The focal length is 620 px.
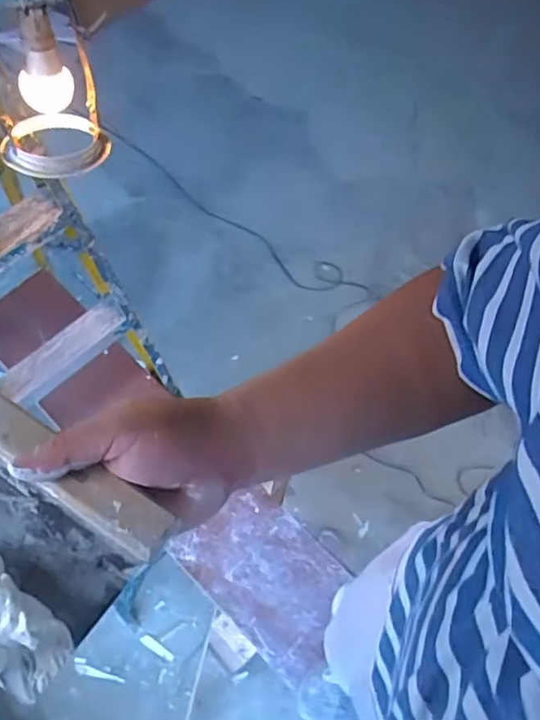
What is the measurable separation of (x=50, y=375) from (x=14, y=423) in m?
0.889

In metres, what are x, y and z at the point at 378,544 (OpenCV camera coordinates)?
(0.349, 0.601, 2.042)

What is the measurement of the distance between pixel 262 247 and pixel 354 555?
52.95 inches

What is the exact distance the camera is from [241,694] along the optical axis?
6.266ft

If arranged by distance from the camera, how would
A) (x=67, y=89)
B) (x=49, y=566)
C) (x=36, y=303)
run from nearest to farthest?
(x=49, y=566) < (x=67, y=89) < (x=36, y=303)

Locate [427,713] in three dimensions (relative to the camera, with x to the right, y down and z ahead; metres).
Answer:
(0.084, 0.192, 0.342)

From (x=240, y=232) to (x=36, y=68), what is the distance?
2.048m

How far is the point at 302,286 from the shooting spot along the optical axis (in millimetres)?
2584

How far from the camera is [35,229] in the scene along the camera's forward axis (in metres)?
1.045

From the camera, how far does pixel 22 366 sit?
124.7 cm

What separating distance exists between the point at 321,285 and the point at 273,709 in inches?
61.38

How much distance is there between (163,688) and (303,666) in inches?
35.99

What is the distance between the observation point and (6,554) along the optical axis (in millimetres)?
316

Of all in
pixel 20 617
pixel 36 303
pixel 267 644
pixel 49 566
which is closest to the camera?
pixel 20 617

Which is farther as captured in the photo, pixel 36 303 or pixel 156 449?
pixel 36 303

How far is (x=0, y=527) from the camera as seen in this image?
1.067 ft

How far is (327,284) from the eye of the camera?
8.490 feet

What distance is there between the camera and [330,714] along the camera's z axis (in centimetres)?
117.0

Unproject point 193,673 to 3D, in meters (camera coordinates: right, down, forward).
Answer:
(-0.248, 0.995, 1.949)

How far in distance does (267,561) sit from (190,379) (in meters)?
1.272

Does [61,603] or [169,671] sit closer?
[61,603]

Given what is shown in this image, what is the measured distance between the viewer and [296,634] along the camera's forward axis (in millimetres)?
1257
